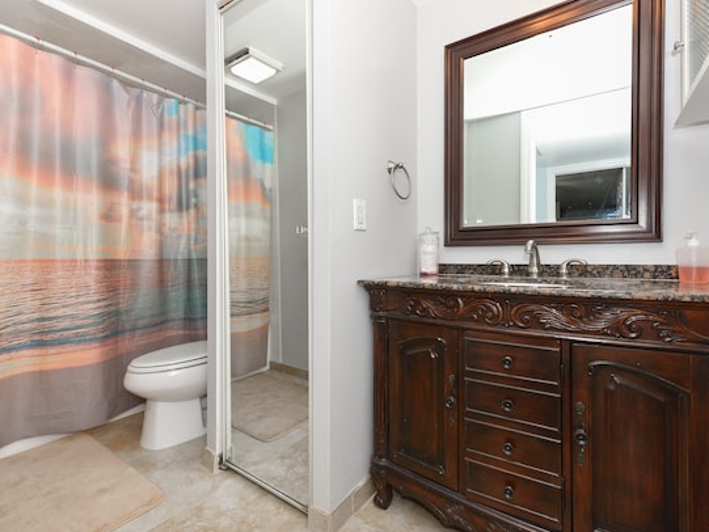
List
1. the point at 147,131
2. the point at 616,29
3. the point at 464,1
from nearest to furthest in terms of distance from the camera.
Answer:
1. the point at 616,29
2. the point at 464,1
3. the point at 147,131

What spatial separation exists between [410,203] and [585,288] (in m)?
0.97

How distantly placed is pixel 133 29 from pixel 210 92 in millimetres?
822

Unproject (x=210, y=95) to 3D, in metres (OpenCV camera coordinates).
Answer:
(-0.73, -0.87, 1.77)

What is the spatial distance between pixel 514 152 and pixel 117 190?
233 centimetres

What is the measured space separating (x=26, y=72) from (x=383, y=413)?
2.47m

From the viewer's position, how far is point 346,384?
55.7 inches

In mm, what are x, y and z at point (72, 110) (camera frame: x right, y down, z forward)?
(-1609, -888, 2021)

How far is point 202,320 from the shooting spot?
8.71ft

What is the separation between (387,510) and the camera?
1468 mm

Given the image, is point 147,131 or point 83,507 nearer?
point 83,507

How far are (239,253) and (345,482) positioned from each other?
117 centimetres

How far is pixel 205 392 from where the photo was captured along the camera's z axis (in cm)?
205

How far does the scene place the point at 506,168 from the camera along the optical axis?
1641 millimetres

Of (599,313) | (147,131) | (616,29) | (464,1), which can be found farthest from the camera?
(147,131)

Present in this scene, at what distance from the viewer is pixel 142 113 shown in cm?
231

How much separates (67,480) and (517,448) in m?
2.03

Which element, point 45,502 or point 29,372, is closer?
point 45,502

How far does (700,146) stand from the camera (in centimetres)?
125

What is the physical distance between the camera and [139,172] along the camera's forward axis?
2.32m

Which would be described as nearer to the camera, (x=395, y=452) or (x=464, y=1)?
(x=395, y=452)

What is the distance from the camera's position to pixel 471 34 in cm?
173

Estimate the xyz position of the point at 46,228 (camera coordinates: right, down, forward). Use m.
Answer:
(-1.69, -0.21, 1.94)
